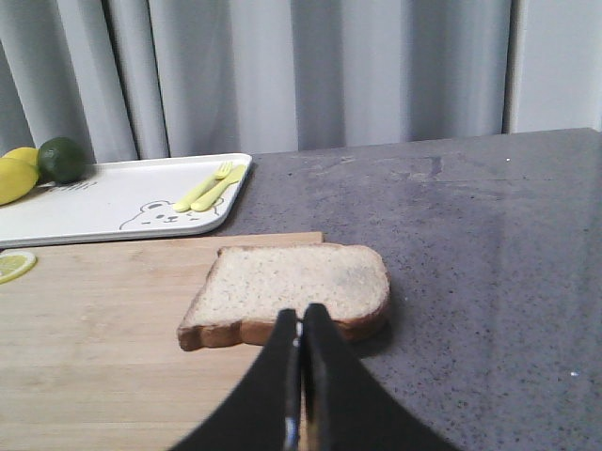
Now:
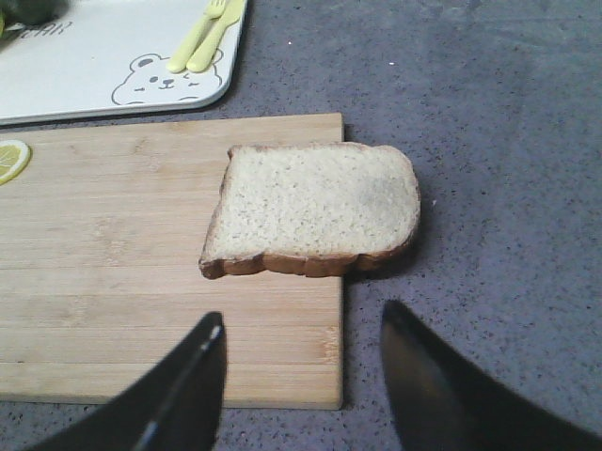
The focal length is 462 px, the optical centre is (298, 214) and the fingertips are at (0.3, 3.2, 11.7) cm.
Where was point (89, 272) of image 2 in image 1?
[69, 347]
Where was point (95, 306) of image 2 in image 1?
[68, 375]
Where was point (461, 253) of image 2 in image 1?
[432, 337]
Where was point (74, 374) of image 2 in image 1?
[32, 432]
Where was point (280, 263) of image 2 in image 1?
[257, 332]
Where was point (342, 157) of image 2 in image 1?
[320, 253]
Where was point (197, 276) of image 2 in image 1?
[174, 349]
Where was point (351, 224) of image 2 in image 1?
[325, 298]
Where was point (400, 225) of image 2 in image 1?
[371, 299]
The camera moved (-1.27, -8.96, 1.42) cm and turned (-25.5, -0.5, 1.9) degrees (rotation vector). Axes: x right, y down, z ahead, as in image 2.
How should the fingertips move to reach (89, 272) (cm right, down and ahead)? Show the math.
In image 1: (69, 347)
Lens distortion: small
Corrected for the turn = (69, 347) rotated by (25.5, 0.5, -1.9) degrees = (82, 144)
Parallax in y = 144 - 272 = -128 px
Pixels from centre = 144 - 214 = -70 px
Depth = (focal length · move down - pixels from centre · move ahead) / parallax = (462 · (-8.96) - (-70) · 1.42) / (-128) = (-4139.52 - (-99.4)) / (-128) = -4040.12 / (-128) = 31.6 cm
Right of the camera ≈ -14.1 cm
Down from the camera ≈ 3.9 cm
Offset = (right, down, depth) - fingertips = (-14.1, 3.9, 31.6) - (0.3, 3.2, 11.7) = (-14.4, 0.7, 19.9) cm
Is that point where the fingertips would close? no
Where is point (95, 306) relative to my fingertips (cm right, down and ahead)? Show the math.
In image 1: (68, 375)
Lens distortion: small
Corrected for the turn = (68, 375) rotated by (25.5, 0.5, -1.9) degrees = (87, 170)
Parallax in y = 170 - 306 = -136 px
Pixels from centre = 170 - 214 = -44 px
Depth = (focal length · move down - pixels from centre · move ahead) / parallax = (462 · (-8.96) - (-44) · 1.42) / (-136) = (-4139.52 - (-62.48)) / (-136) = -4077.04 / (-136) = 30.0 cm
Right of the camera ≈ -13.0 cm
Down from the camera ≈ 5.9 cm
Offset = (right, down, depth) - fingertips = (-13.0, 5.9, 30.0) - (0.3, 3.2, 11.7) = (-13.3, 2.7, 18.3) cm
Is that point where the fingertips would close? no
